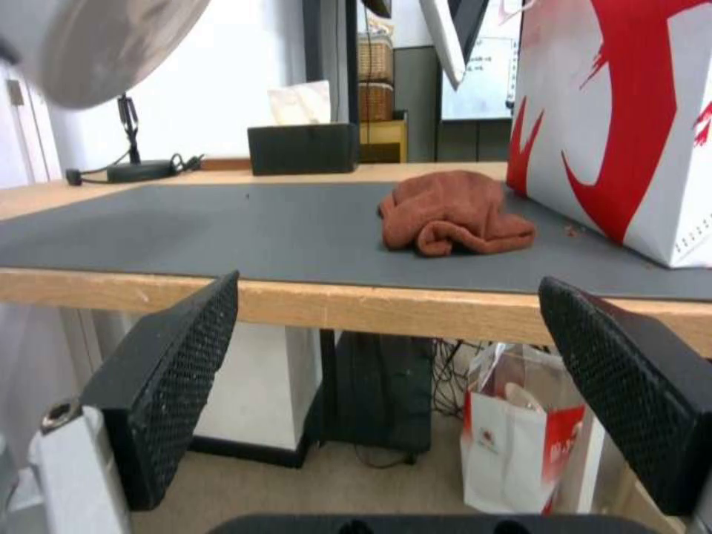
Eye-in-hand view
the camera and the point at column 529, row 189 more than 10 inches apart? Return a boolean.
true
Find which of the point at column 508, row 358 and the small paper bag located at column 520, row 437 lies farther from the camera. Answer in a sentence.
When the point at column 508, row 358 and the small paper bag located at column 520, row 437 are compared by camera distance, the farther is the point at column 508, row 358.
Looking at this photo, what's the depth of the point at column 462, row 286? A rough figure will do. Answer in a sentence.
In camera coordinates, the point at column 462, row 286 has a depth of 12 inches.
